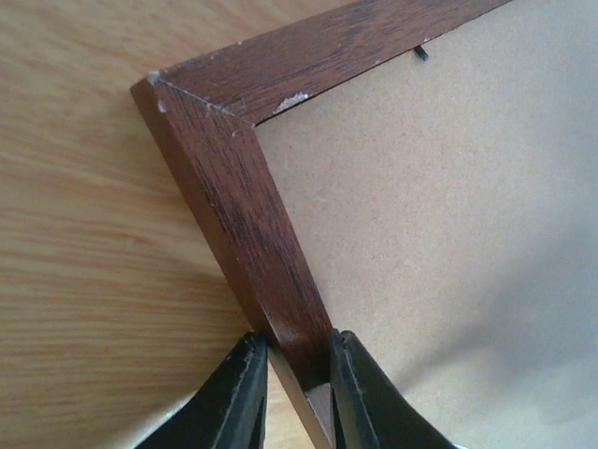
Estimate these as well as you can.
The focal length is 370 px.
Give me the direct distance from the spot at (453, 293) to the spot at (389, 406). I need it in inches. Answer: 3.8 in
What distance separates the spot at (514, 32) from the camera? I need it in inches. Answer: 5.5 in
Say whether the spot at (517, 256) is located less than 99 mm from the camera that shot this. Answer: no
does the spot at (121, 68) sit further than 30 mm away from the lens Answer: yes
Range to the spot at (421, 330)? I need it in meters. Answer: 0.137 m
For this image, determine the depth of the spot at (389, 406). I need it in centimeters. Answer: 5.9 cm
